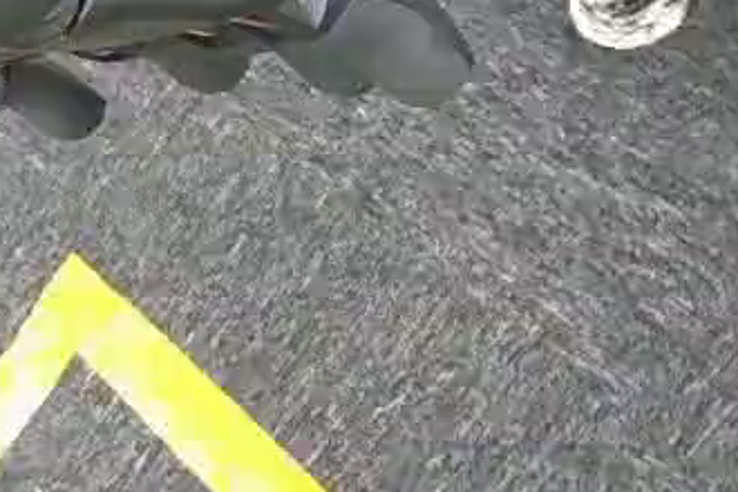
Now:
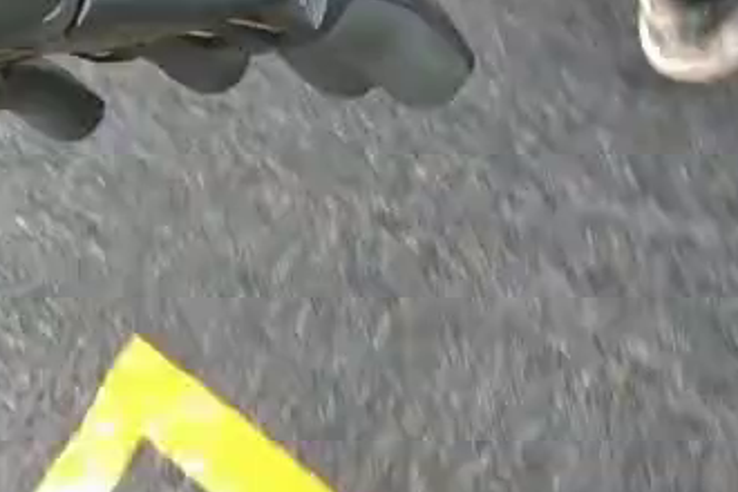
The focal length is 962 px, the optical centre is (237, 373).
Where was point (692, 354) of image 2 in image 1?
[601, 317]
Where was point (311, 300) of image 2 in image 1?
[247, 233]
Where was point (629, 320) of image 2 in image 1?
[546, 279]
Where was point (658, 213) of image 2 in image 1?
[584, 177]
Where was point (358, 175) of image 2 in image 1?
[301, 111]
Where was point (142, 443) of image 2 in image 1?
[74, 360]
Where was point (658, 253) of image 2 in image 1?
[580, 216]
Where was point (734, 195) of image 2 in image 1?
[657, 165]
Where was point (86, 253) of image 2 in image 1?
[27, 165]
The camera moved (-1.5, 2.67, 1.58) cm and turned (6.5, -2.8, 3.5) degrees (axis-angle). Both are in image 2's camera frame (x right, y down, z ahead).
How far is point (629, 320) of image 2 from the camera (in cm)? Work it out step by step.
Match in image 1: (546, 279)
Lens distortion: small
Without the rotation = (546, 279) rotated by (-6.5, 2.8, -3.5) degrees = (594, 367)
Parallax in y = 367 - 320 = 47 px
Pixels from centre = 367 - 373 = -6 px
Depth = (focal length * move down - pixels from centre * move ahead) / parallax = (962 * 2.67 - (-6) * 1.58) / 47 = (2568.54 - (-9.48)) / 47 = 2578.02 / 47 = 54.9 cm
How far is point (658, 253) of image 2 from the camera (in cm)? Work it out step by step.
Match in image 1: (580, 216)
Lens distortion: small
Without the rotation = (580, 216) rotated by (-6.5, 2.8, -3.5) degrees = (622, 302)
Parallax in y = 302 - 253 = 49 px
Pixels from centre = 302 - 373 = -71 px
Depth = (focal length * move down - pixels from centre * move ahead) / parallax = (962 * 2.67 - (-71) * 1.58) / 49 = (2568.54 - (-112.18)) / 49 = 2680.72 / 49 = 54.7 cm
